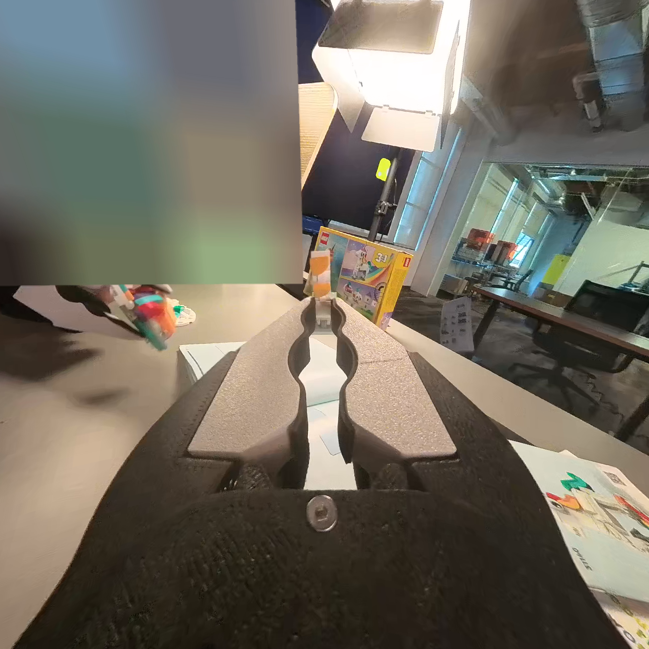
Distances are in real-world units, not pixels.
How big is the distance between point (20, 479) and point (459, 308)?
245.4 centimetres

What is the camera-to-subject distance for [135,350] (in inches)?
10.29

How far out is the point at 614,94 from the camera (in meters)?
2.78

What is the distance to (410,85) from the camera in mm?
506

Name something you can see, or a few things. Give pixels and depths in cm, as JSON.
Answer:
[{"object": "yellow lego box", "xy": [365, 277], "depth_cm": 46.6}]

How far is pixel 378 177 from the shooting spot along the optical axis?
6.598ft

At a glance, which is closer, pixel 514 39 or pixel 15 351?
pixel 15 351

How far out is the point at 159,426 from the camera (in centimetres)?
7.1

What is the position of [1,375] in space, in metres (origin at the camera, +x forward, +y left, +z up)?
(0.196, 0.232, -0.037)

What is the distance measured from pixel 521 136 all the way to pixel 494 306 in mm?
3728

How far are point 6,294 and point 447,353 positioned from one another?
531 millimetres

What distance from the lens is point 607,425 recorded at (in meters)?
2.13

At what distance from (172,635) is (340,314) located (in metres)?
0.10

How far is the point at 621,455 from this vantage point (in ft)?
1.02

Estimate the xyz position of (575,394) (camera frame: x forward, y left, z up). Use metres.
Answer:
(2.456, -2.261, -0.630)

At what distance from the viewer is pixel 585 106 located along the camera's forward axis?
3052 millimetres

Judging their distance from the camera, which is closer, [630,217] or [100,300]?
[100,300]

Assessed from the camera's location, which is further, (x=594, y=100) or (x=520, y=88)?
(x=520, y=88)
